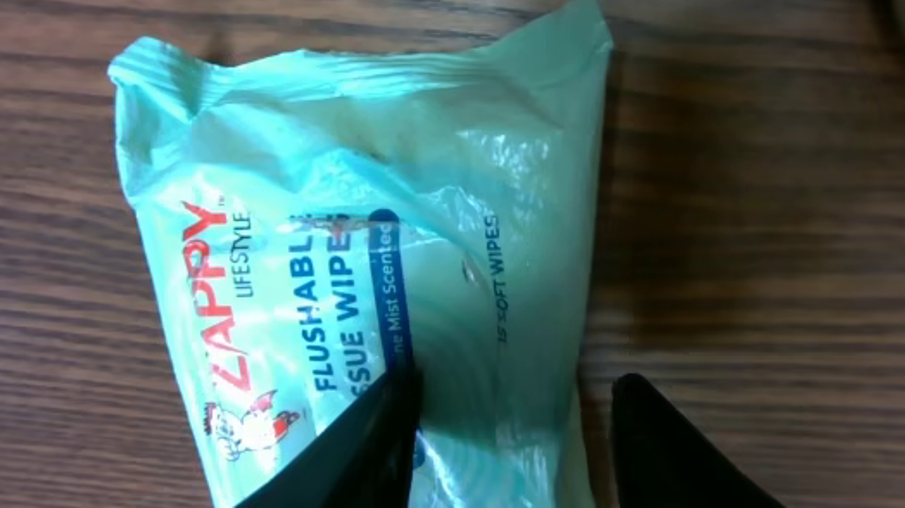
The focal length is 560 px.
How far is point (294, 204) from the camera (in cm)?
8.3
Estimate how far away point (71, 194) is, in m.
0.113
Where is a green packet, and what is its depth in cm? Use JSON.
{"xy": [360, 187], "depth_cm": 8.3}
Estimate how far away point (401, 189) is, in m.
0.083
